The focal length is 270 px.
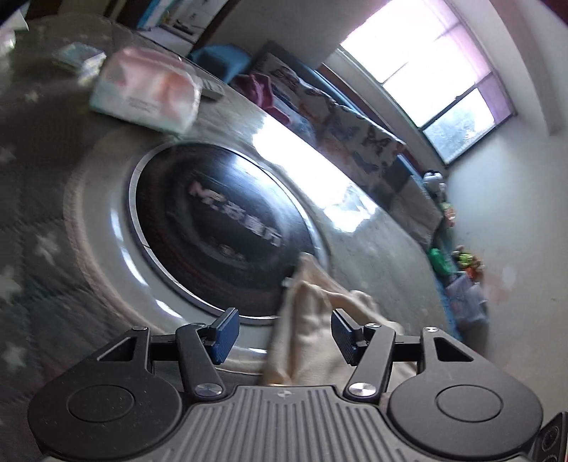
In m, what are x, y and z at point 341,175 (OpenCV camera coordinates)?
(0.131, -0.181, 0.608)

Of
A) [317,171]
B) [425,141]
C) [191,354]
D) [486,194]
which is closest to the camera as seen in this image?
[191,354]

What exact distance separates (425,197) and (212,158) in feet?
7.38

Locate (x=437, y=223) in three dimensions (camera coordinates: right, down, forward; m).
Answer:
(1.433, -0.269, 2.223)

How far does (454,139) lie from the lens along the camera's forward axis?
8.477ft

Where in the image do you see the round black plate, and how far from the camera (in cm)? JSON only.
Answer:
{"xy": [220, 224], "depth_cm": 26.0}

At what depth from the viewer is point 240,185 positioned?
0.32m

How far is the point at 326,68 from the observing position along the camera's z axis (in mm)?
1786

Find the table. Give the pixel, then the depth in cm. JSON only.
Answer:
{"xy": [376, 249], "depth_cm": 49.1}

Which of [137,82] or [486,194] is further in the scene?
[486,194]

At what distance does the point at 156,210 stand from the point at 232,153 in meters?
0.17

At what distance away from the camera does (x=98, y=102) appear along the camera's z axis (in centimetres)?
19.9

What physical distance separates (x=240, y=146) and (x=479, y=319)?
2151mm

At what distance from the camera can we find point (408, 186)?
6.804 feet

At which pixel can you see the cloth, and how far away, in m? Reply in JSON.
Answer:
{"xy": [320, 320], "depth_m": 0.246}

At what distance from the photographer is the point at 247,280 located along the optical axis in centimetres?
24.4

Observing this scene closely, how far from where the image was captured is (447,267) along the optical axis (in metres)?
2.06

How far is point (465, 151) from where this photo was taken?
264.5 centimetres

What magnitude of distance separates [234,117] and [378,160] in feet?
5.64

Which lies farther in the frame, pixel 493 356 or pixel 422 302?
pixel 493 356
